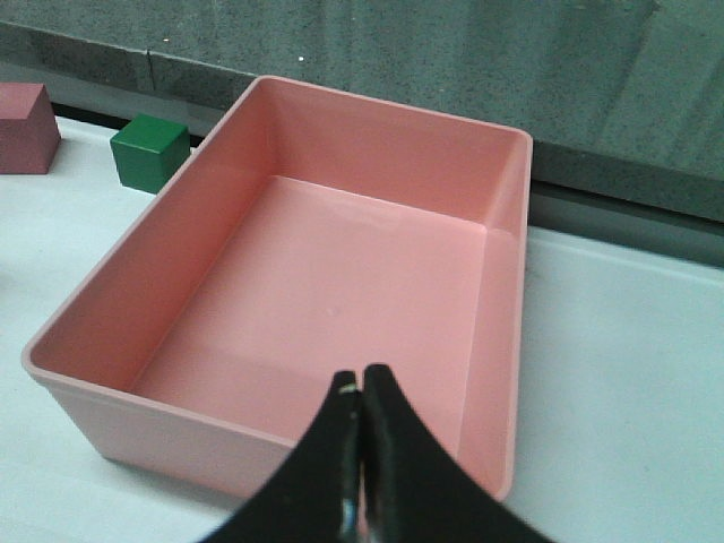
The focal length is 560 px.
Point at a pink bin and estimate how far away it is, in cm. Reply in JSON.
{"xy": [337, 231], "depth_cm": 50.5}
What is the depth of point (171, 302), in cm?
40.2
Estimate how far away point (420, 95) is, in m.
0.513
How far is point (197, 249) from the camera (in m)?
0.426
